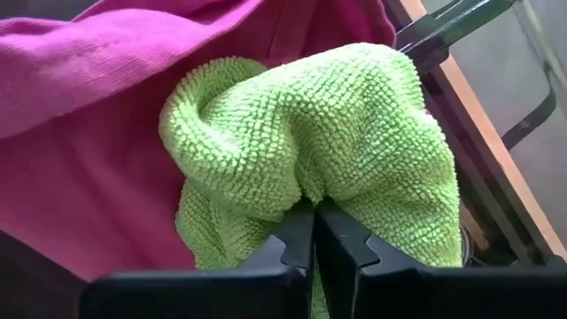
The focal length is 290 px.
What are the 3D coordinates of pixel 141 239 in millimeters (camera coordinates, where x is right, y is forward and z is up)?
(-61, 120, -33)

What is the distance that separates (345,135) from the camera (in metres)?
0.09

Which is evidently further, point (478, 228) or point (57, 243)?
point (478, 228)

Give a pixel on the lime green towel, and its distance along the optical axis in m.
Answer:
(311, 132), 0.092 m

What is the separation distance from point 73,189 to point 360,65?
0.11m

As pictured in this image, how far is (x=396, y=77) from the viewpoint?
0.10 metres

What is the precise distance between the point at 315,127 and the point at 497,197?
141 millimetres

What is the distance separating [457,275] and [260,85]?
77mm

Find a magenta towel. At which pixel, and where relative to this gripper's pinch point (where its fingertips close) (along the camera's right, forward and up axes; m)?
[97, 115], offset (-0.080, -0.005, 0.035)

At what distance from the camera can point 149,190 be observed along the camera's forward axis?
0.388ft

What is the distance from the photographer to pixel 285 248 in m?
0.07

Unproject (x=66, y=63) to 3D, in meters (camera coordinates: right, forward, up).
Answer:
(-0.063, 0.082, 0.028)

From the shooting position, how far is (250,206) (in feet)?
0.30

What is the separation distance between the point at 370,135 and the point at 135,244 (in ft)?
0.34

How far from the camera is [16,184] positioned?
0.324ft

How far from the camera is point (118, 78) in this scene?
85 millimetres

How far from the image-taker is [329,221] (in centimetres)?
8.3

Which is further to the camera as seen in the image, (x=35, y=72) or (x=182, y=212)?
(x=182, y=212)
